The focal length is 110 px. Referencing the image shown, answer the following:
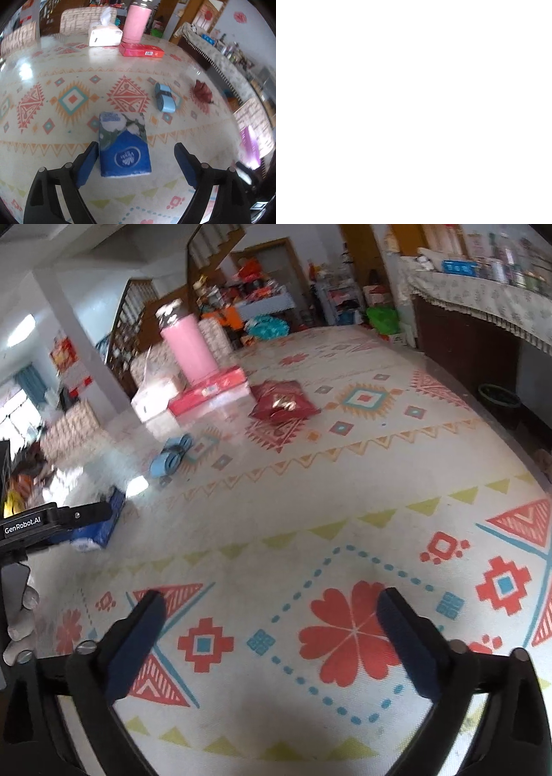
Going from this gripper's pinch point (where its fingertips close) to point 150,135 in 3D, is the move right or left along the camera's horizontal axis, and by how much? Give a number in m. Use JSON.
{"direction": "right", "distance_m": 0.019}

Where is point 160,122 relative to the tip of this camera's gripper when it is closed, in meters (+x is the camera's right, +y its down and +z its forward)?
(0.037, -0.021, 0.036)

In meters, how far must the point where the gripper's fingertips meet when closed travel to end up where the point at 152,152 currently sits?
0.028

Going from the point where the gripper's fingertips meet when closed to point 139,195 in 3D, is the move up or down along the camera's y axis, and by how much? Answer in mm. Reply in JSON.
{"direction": "down", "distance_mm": 64}

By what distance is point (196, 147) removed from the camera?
0.160 meters

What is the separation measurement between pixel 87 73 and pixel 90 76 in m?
0.012

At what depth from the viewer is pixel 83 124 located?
0.427ft

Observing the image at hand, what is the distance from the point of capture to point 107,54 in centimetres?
23.6

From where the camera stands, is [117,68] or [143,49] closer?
[117,68]

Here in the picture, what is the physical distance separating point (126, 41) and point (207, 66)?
1659 mm

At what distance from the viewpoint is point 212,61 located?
0.864 m

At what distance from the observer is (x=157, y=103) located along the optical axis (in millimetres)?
185

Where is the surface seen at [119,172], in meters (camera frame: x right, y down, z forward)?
(-0.017, 0.056, 0.091)

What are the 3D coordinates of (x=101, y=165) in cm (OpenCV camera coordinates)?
(-3.6, 5.0, 9.2)

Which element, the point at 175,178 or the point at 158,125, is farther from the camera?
the point at 158,125

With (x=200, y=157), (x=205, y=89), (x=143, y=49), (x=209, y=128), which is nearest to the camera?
(x=200, y=157)

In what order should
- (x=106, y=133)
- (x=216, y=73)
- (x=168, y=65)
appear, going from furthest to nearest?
1. (x=216, y=73)
2. (x=168, y=65)
3. (x=106, y=133)

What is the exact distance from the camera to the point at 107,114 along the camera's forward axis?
12.0 centimetres

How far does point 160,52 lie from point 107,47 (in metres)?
0.159

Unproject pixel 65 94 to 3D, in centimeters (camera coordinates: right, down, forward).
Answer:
(-11.9, -3.3, 14.5)

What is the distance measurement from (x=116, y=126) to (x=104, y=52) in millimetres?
229

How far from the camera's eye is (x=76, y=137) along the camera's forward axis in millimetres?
119

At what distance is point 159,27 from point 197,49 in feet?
7.683

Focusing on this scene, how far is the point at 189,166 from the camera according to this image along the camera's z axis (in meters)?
0.070

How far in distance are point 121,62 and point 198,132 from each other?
0.747 feet

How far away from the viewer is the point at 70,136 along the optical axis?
0.382ft
